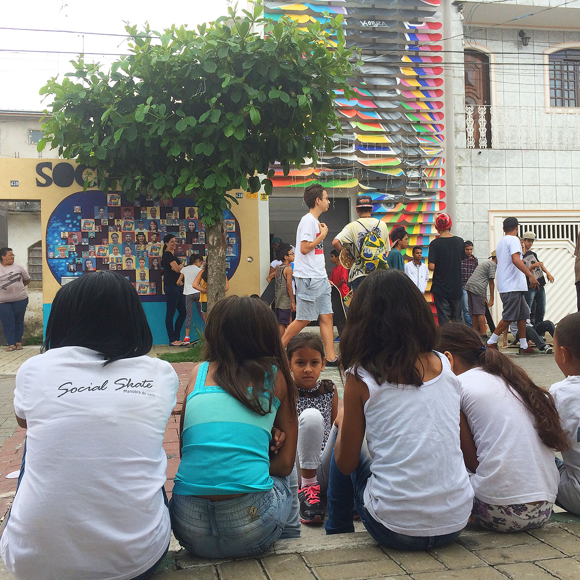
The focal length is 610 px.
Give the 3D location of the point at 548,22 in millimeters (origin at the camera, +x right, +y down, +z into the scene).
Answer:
(5621, -5809, 13156)

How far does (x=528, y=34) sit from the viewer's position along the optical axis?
13.2m

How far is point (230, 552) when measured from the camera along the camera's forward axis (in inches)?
91.9

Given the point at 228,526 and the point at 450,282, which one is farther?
the point at 450,282

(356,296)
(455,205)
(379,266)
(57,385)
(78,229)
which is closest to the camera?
(57,385)

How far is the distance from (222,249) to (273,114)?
211 centimetres

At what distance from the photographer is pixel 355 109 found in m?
11.3

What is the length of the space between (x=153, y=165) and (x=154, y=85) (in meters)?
1.25

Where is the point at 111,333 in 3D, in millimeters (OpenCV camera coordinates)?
(-646, 156, 2188)

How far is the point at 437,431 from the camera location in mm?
2354

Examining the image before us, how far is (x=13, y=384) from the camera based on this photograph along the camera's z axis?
7324mm

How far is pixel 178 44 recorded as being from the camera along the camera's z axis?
7.93 metres

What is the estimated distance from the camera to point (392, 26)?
11.4 m

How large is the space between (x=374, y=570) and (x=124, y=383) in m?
1.15

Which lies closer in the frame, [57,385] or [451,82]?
[57,385]

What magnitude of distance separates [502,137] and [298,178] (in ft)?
15.5

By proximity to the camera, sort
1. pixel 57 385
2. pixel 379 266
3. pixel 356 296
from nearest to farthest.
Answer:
pixel 57 385 → pixel 356 296 → pixel 379 266

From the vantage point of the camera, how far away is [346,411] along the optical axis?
8.03ft

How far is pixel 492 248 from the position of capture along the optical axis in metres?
12.1

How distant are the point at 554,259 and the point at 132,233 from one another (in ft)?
27.8

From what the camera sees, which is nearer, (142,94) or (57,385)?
(57,385)

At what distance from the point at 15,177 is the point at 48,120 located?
138 cm

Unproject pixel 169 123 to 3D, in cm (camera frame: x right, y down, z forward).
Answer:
(-163, -226, 819)
